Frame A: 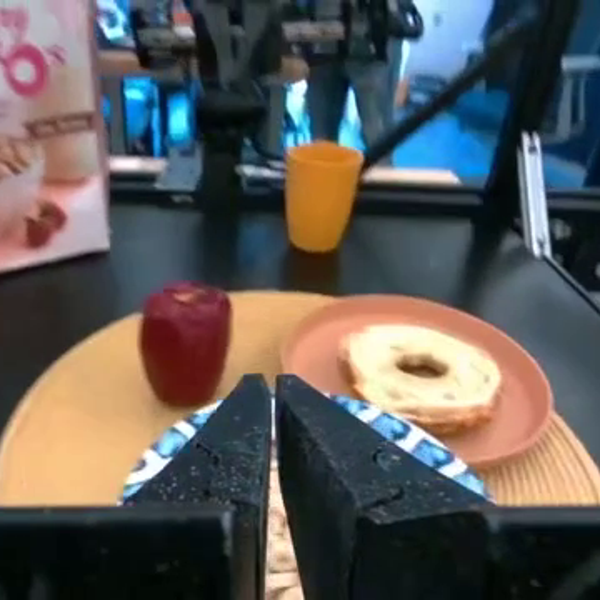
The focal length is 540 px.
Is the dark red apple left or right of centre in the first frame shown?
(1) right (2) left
2
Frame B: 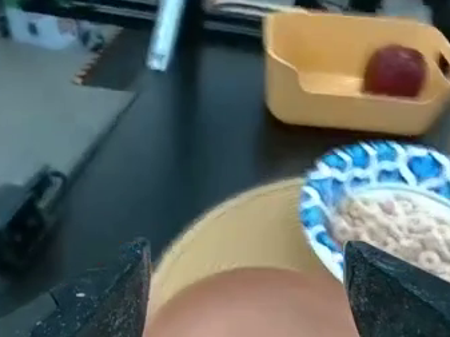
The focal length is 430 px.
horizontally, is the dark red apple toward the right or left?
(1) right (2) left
1
